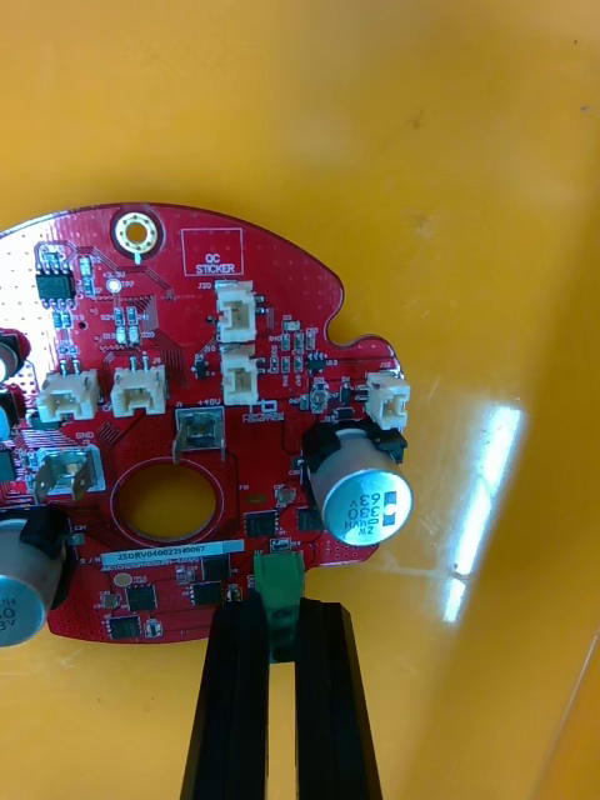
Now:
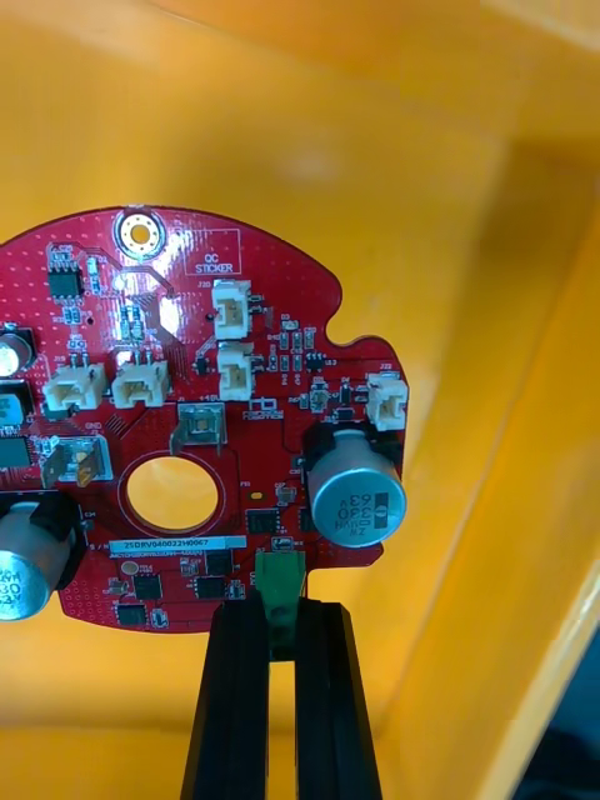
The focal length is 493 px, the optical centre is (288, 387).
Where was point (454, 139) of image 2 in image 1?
out of view
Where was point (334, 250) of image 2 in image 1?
[343, 106]
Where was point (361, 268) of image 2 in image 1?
[401, 144]
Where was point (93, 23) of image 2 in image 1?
out of view
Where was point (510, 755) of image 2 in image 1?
out of view
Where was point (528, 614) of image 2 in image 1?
out of view
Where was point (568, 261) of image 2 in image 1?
out of view
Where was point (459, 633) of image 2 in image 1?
out of view
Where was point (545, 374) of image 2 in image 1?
out of view
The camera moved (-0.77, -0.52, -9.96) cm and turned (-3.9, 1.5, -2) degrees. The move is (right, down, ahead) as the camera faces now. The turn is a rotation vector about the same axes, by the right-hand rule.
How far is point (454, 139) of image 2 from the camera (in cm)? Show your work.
In image 1: out of view, so can't triangulate
Depth ≈ 18.0 cm
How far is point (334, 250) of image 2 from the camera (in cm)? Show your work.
In image 1: (343, 106)
Lens distortion: small
With the camera's turn undone = (343, 106) rotated by (3.9, -1.5, 2) degrees = (343, 63)
Disparity in y = 63 - 250 = -187 px
Pixels from centre = 63 - 387 = -324 px
Depth = (focal length × move down - pixels from centre × move ahead) / disparity = (493 × (-0.52) - (-324) × (-9.96)) / (-187) = (-256.36 - 3227.04) / (-187) = -3483.4 / (-187) = 18.6 cm
